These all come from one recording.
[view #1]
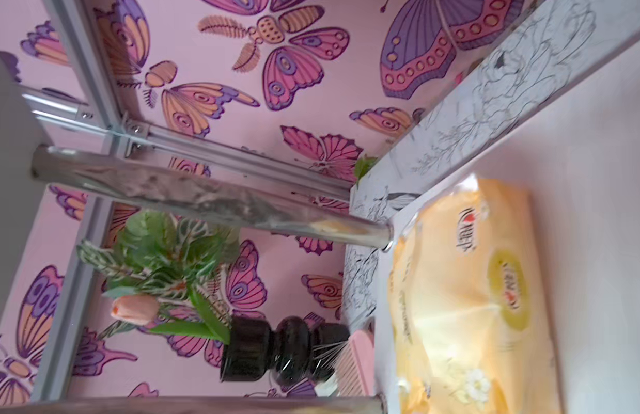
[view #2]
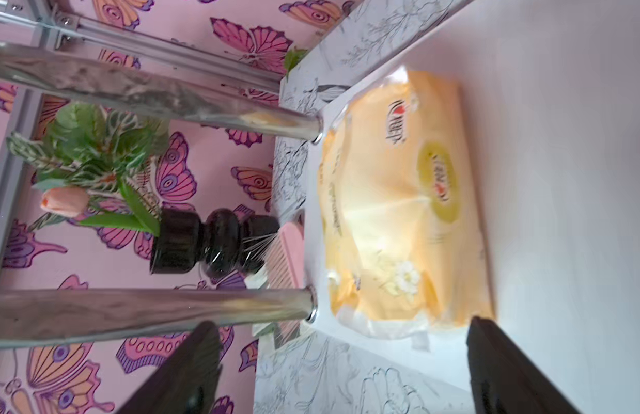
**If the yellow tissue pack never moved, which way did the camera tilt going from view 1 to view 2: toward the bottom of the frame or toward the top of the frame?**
toward the bottom of the frame

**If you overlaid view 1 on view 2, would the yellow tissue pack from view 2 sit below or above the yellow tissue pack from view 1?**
above

